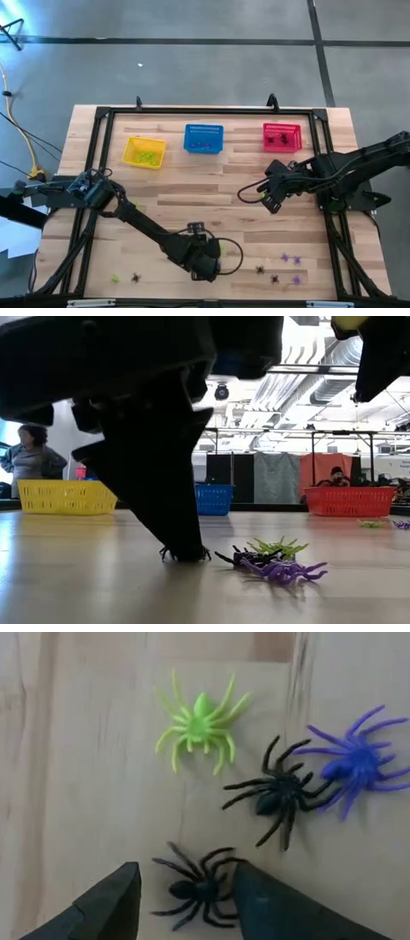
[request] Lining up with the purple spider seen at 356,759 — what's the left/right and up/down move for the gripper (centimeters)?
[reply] 5 cm to the right / 4 cm up
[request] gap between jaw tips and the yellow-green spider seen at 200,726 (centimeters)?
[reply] 5 cm
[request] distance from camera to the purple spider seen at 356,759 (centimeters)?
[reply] 10 cm
